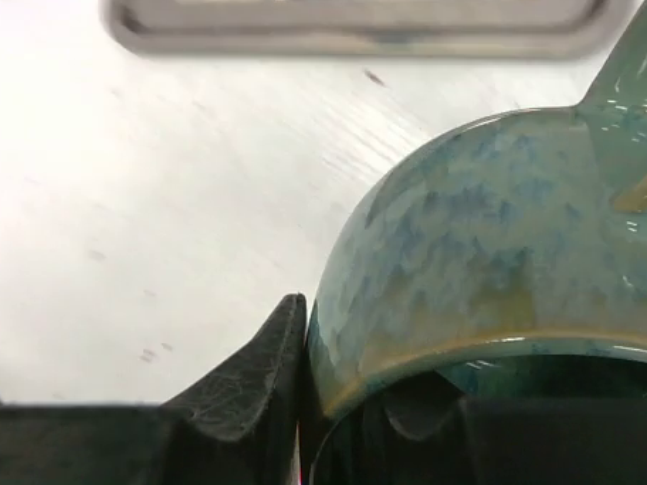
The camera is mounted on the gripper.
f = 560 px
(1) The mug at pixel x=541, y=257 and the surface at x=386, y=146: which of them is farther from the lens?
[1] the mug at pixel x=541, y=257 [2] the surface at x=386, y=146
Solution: 2
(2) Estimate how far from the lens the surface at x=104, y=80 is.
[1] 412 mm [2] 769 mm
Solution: 1
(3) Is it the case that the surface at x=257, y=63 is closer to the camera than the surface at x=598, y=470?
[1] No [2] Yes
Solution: 1
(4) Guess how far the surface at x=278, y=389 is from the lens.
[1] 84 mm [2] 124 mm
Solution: 1
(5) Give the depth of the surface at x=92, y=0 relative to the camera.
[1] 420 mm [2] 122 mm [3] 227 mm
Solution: 1
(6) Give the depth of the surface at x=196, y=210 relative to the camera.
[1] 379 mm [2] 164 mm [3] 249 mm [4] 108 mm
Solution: 1
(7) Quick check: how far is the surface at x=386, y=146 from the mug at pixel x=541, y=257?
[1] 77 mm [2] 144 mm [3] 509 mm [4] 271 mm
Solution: 4
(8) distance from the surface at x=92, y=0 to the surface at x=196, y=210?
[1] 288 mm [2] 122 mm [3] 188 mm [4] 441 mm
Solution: 3
